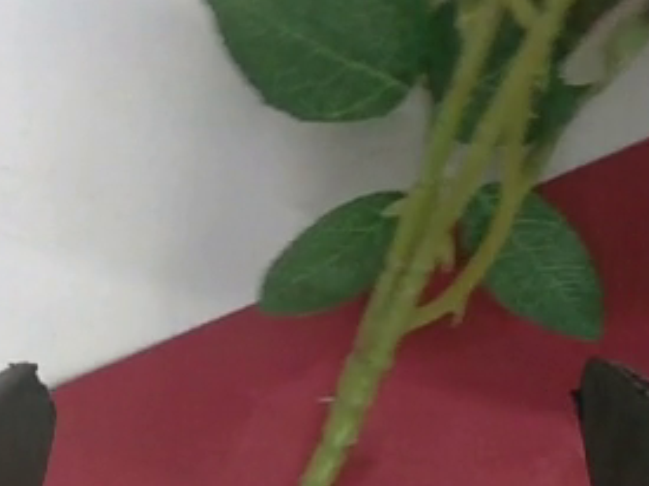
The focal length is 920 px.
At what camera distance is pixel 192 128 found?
18.3 centimetres

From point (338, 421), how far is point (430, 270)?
0.03 meters

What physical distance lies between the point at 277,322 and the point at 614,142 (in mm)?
72

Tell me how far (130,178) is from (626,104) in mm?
97

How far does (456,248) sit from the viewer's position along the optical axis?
16.5cm

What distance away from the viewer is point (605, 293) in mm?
160

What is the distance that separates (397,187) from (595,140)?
0.117 ft

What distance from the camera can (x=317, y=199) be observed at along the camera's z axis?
0.18 meters

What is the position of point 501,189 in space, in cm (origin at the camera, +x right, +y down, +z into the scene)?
(3.0, -0.9, 15.8)

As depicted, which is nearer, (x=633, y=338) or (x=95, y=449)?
(x=633, y=338)

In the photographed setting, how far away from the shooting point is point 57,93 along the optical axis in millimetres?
192

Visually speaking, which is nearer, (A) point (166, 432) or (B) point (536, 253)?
(B) point (536, 253)

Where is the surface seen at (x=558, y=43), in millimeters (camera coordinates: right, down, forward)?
(37, -31, 146)

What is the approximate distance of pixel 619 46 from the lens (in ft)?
0.48

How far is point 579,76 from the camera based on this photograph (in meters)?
0.15

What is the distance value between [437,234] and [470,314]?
19 millimetres

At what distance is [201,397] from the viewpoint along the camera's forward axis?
19.1 cm

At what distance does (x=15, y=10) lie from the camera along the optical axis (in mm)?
191

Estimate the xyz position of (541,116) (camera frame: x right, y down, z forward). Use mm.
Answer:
(36, -21, 151)

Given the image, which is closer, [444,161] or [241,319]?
[444,161]

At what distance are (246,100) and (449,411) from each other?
71mm
